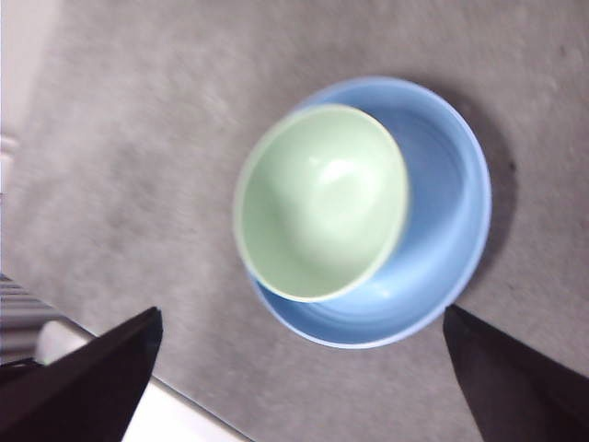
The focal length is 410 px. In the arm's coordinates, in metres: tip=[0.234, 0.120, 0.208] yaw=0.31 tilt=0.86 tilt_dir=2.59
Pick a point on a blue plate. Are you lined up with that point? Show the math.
Blue plate: at (434, 261)
Going straight down, the gripper lands at: (476, 324)
Offset right in the picture ≈ -0.022 m
Offset up in the picture ≈ 0.042 m
Picture right, in the arm's axes = (cos(yaw), sin(yaw)) = (cos(0.31), sin(0.31)) = (0.952, 0.305)
Picture up, in the arm's axes = (-sin(yaw), cos(yaw)) = (-0.305, 0.952)
Move = offset right × picture right + offset up × picture up = -0.022 × (0.952, 0.305) + 0.042 × (-0.305, 0.952) = (-0.034, 0.033) m
Goal = tip + move = (0.234, 0.120) + (-0.034, 0.033) = (0.200, 0.153) m
Length of the move = √((-0.034)² + 0.033²) = 0.047 m
Lined up (within 0.02 m)? 0.047 ≥ 0.02, so no
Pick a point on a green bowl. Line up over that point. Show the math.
Green bowl: at (322, 193)
Going straight down, the gripper lands at: (476, 324)
Offset right in the picture ≈ -0.106 m
Offset up in the picture ≈ 0.102 m
Picture right, in the arm's axes = (cos(yaw), sin(yaw)) = (cos(0.31), sin(0.31)) = (0.952, 0.305)
Picture up, in the arm's axes = (-sin(yaw), cos(yaw)) = (-0.305, 0.952)
Move = offset right × picture right + offset up × picture up = -0.106 × (0.952, 0.305) + 0.102 × (-0.305, 0.952) = (-0.132, 0.065) m
Goal = tip + move = (0.234, 0.120) + (-0.132, 0.065) = (0.102, 0.185) m
Length of the move = √((-0.132)² + 0.065²) = 0.147 m
Already lined up (within 0.02 m)? 0.147 ≥ 0.02, so no
